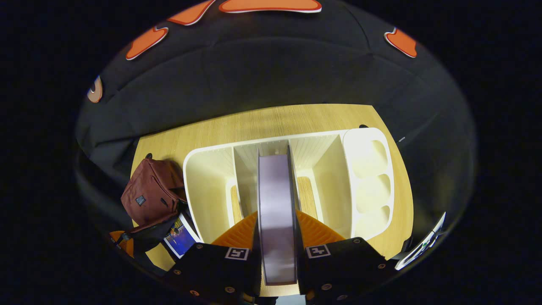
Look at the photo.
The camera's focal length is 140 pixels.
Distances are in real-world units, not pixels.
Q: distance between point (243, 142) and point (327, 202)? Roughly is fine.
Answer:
A string stretched from point (243, 142) to point (327, 202) would measure 9 inches.
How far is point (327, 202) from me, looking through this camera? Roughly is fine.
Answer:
Seen from the camera, point (327, 202) lies at a depth of 11 inches.
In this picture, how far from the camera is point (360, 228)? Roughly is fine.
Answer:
Point (360, 228) is at a depth of 6 inches.
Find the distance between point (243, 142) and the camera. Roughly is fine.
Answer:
Point (243, 142) sits 8 inches from the camera.
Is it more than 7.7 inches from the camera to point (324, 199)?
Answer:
yes
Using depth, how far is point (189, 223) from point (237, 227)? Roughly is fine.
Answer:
Straight-line distance, point (189, 223) to point (237, 227): 11 inches.
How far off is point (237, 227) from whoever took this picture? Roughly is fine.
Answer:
The distance between the lens and point (237, 227) is 4 inches.
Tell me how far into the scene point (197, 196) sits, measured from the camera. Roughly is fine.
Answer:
In this image, the depth of point (197, 196) is roughly 8 inches.
